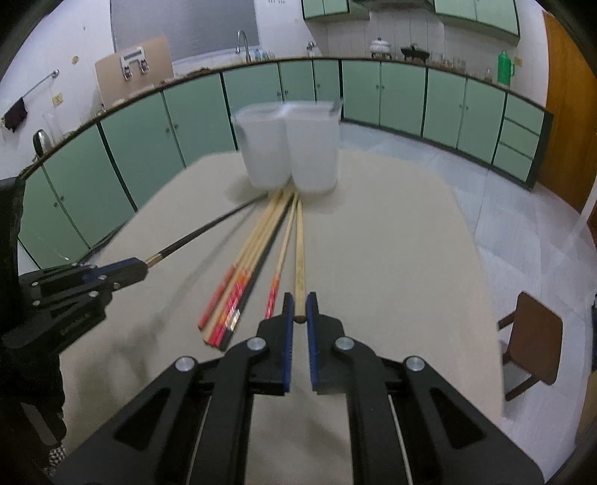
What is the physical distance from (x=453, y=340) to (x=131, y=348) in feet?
1.06

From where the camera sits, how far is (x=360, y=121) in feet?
7.10

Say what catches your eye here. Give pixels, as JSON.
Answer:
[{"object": "plain wooden chopstick", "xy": [299, 257]}]

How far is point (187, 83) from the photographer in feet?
3.48

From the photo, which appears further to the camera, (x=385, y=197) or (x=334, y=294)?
(x=385, y=197)

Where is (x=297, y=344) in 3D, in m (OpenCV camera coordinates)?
(-0.001, 0.085, 0.182)

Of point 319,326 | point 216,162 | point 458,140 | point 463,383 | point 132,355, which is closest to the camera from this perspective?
point 319,326

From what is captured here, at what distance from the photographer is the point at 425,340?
168 millimetres

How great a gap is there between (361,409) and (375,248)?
0.22m

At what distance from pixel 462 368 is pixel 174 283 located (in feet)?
1.02

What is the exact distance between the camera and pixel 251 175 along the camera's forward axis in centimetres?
35.0

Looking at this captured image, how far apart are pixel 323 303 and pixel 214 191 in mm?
280

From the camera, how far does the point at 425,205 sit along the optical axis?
299 millimetres

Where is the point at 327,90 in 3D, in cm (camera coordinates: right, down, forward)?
(28.1, -155.2, 191.9)

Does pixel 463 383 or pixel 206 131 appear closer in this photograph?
pixel 463 383

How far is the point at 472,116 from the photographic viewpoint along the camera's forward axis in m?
1.27

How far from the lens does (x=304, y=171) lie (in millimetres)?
319

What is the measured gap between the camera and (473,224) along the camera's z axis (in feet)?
3.19
